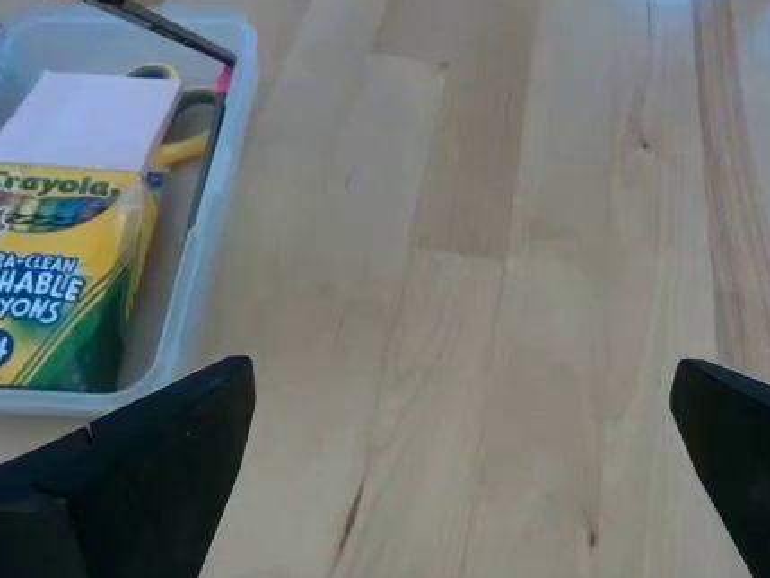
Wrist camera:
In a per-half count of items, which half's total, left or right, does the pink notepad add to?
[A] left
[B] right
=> [A] left
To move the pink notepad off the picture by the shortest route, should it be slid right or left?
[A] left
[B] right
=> [A] left
